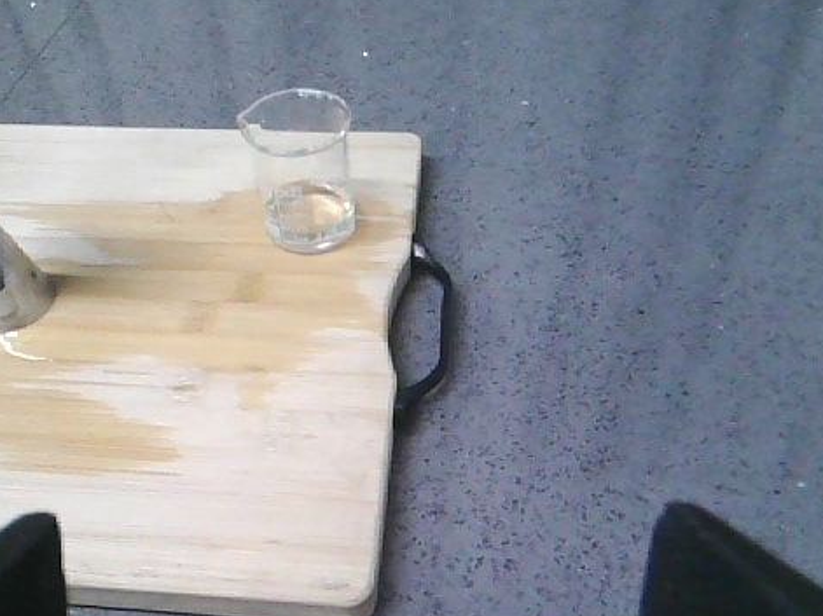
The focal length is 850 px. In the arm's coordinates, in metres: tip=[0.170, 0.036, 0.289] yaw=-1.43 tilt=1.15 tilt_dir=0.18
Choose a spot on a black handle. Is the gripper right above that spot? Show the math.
Black handle: pixel (423, 262)
Going straight down, the gripper lands: below the image
Gap right in the image ≈ 0.017 m
Gap up in the image ≈ 0.250 m
Image right, in the arm's axes = (cos(yaw), sin(yaw)) = (cos(-1.43), sin(-1.43)) = (0.140, -0.990)
Image up, in the arm's axes = (-sin(yaw), cos(yaw)) = (0.990, 0.140)
Move = gap right · image right + gap up · image up = 0.017 · (0.140, -0.990) + 0.250 · (0.990, 0.140) = (0.250, 0.018) m
Target = tip + move = (0.170, 0.036) + (0.250, 0.018) = (0.420, 0.054) m
Length of the move = √(0.250² + 0.018²) = 0.251 m
Lined up (within 0.02 m)? 0.251 ≥ 0.02, so no
